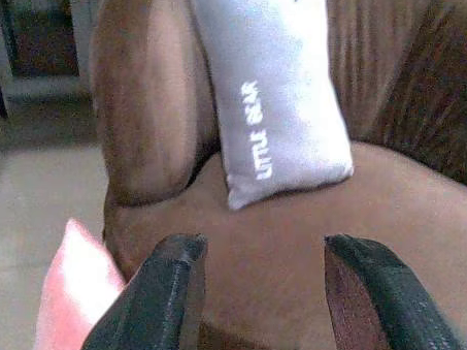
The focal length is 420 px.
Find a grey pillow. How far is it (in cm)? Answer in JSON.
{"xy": [260, 9], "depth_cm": 64.7}
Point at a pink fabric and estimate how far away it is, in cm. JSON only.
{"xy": [82, 283], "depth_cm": 58.9}
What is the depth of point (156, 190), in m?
0.683
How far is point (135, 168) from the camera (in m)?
0.644
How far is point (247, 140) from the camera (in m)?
0.664
